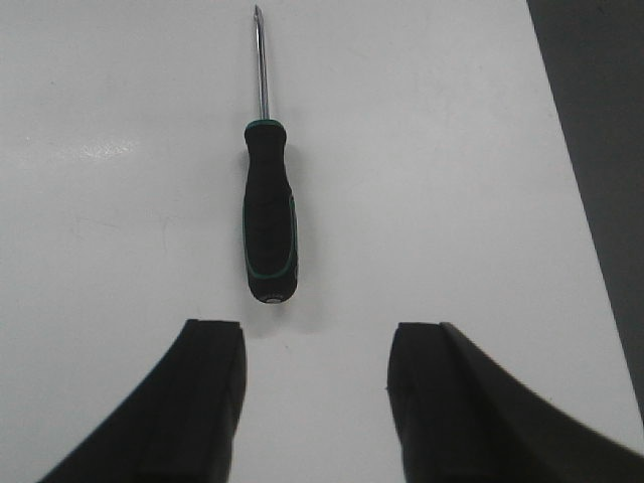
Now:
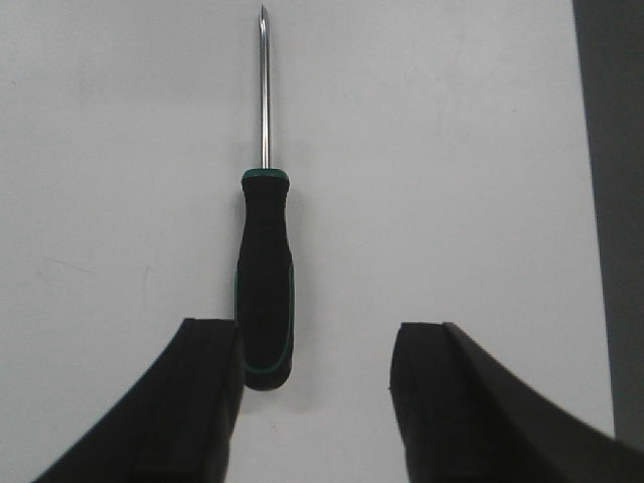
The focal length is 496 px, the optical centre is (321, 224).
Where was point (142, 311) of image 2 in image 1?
[161, 253]
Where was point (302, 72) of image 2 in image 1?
[292, 54]
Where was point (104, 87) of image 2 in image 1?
[127, 78]
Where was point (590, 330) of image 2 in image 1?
[576, 241]
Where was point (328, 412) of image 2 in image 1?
[336, 331]
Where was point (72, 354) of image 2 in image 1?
[99, 294]
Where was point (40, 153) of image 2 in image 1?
[74, 132]
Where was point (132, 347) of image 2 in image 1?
[152, 285]
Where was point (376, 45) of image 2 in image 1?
[353, 29]
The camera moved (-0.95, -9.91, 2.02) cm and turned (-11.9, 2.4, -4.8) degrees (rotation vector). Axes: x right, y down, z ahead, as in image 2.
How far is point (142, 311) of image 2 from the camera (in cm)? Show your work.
Same point in image 1: (161, 253)
Lens distortion: small
With the camera's turn undone = (161, 253) rotated by (11.9, -2.4, 4.8) degrees = (138, 134)
Parallax in y = 134 - 311 = -177 px
Pixels from centre = 134 - 224 = -90 px
Depth = (focal length × move down - pixels from centre × move ahead) / parallax = (496 × (-9.91) - (-90) × 2.02) / (-177) = (-4915.36 - (-181.8)) / (-177) = -4733.56 / (-177) = 26.7 cm
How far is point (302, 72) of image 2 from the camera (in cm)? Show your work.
Same point in image 1: (292, 54)
Lens distortion: small
With the camera's turn undone = (292, 54) rotated by (11.9, -2.4, 4.8) degrees = (287, -76)
Parallax in y = -76 - 72 = -148 px
Pixels from centre = -76 - 224 = -300 px
Depth = (focal length × move down - pixels from centre × move ahead) / parallax = (496 × (-9.91) - (-300) × 2.02) / (-148) = (-4915.36 - (-606)) / (-148) = -4309.36 / (-148) = 29.1 cm
